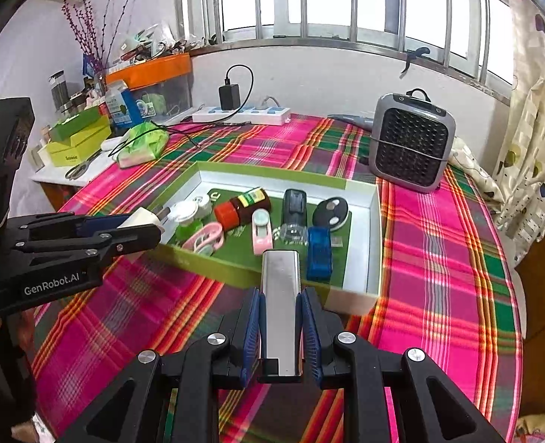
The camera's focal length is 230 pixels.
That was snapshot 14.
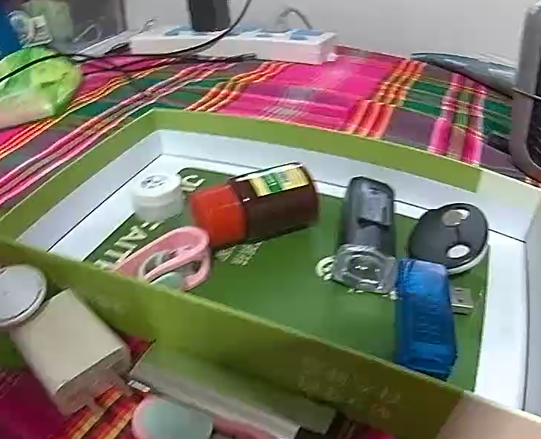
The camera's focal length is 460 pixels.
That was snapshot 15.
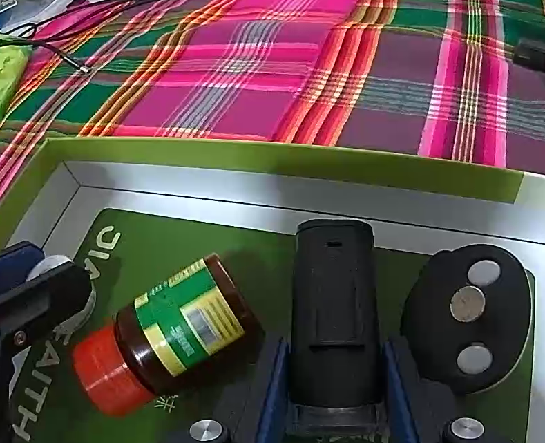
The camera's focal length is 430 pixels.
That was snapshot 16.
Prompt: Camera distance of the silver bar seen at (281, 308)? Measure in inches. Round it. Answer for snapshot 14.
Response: About 4 inches

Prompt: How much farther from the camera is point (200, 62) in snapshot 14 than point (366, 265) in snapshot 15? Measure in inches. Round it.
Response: 17 inches

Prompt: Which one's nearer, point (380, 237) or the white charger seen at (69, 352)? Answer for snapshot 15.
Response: The white charger seen at (69, 352)

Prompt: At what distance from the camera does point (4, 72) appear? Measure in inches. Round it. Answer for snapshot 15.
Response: About 17 inches

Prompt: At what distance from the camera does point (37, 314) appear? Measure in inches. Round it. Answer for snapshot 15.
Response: About 6 inches

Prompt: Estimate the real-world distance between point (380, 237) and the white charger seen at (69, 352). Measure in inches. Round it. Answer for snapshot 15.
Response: About 5 inches

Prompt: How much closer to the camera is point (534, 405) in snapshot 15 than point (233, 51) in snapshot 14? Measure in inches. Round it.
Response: 17 inches

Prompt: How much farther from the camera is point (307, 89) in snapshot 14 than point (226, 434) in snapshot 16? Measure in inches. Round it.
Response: 21 inches

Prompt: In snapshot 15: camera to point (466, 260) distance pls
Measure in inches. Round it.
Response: About 7 inches

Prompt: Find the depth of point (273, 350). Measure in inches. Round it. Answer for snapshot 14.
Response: About 4 inches

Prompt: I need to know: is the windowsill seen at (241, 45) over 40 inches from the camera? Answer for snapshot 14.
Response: No

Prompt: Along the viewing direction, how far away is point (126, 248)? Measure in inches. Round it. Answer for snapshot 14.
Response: About 5 inches

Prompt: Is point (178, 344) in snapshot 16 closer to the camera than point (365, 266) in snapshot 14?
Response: Yes

